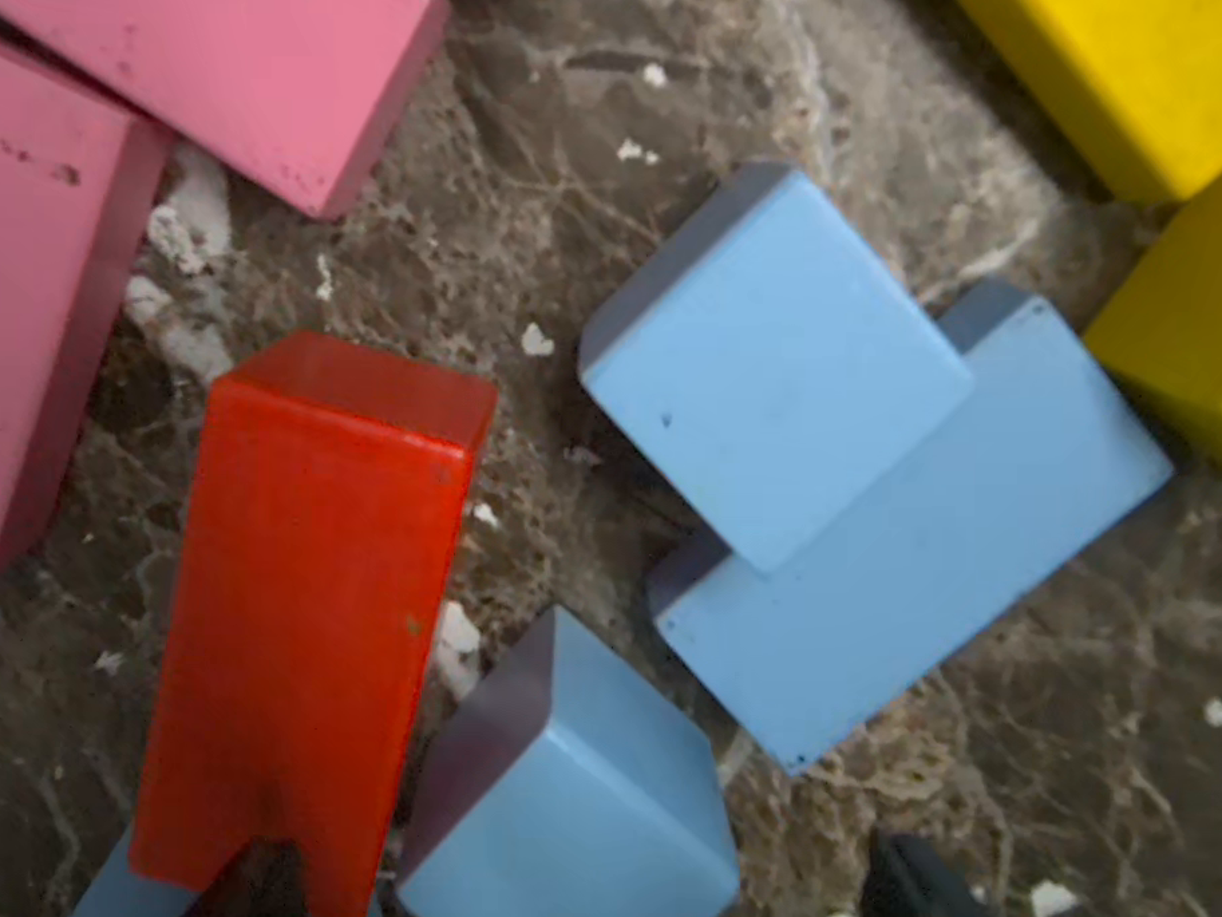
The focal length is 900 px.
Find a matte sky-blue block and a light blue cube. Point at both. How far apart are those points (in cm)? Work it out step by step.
Matte sky-blue block: pixel (772, 368), depth ~ 9.2 cm
Light blue cube: pixel (809, 641), depth ~ 11.4 cm
Offset across the image ~ 3.4 cm
Depth offset = 11.4 - 9.2 = 2.2 cm
Distance = sqrt(offset across the image**2 + depth offset**2) = sqrt(3.4**2 + 2.2**2) = 4.0 cm
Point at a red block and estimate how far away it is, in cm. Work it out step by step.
Pixel: (344, 435)
Edge pixels: (175, 593), (427, 656)
Apparent size = sqrt((427 - 175)**2 + (656 - 593)**2) = 260 px
True size ~ 2.8 cm
Depth = focal length * true size / apparent size = 900 * 2.8 / 260 = 9.7 cm
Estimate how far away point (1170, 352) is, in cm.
10.3
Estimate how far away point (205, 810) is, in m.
0.10
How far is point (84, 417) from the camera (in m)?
0.13
